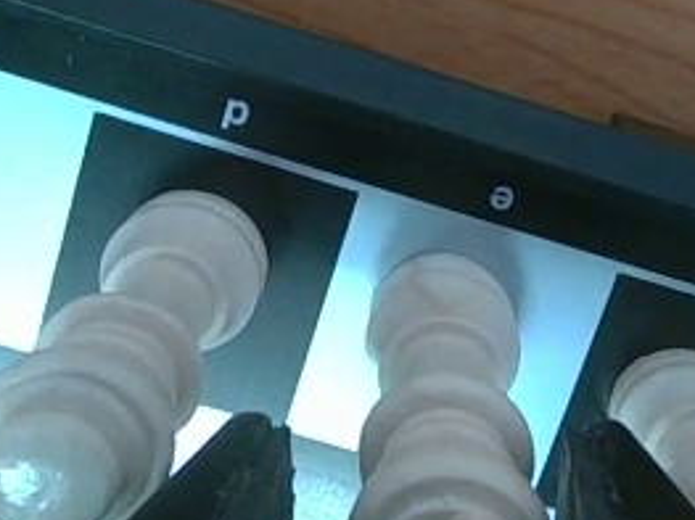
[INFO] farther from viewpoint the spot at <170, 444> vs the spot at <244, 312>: The spot at <244, 312>
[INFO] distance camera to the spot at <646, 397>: 11.8cm
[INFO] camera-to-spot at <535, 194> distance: 11.8cm
